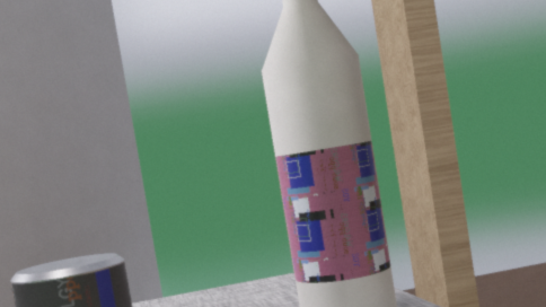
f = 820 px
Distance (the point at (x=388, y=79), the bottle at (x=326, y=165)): 184.0 cm.
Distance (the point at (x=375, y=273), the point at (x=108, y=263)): 28.0 cm.
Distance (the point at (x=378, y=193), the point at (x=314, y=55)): 13.6 cm.
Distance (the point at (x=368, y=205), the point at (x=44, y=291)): 31.6 cm.
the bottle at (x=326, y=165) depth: 70.3 cm.
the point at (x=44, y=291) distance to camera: 49.3 cm.
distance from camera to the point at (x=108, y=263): 51.2 cm.
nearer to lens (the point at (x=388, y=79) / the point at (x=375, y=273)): The point at (x=375, y=273).
